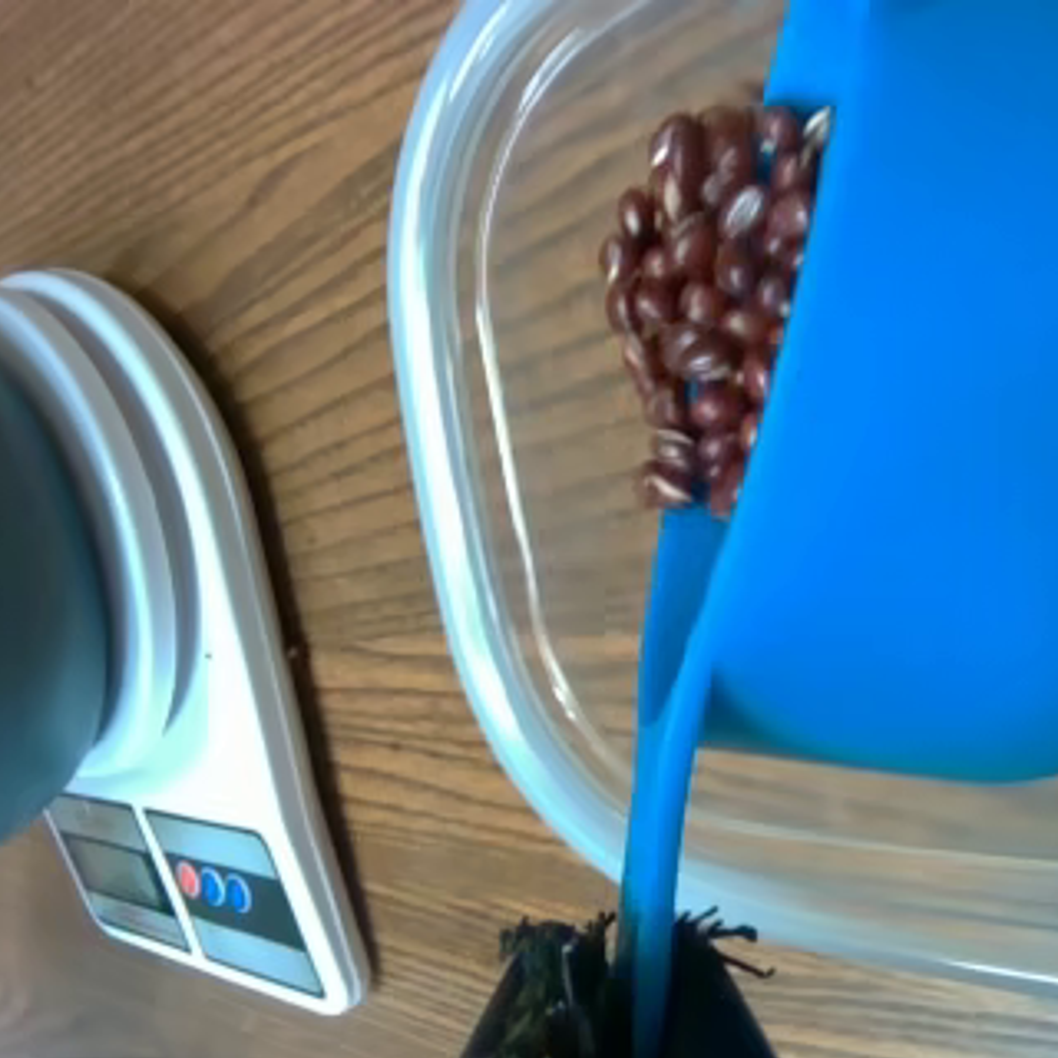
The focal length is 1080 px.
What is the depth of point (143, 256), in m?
0.299
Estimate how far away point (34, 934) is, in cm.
47.0
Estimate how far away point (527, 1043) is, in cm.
6.9
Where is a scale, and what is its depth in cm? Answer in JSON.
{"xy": [183, 821], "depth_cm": 31.6}
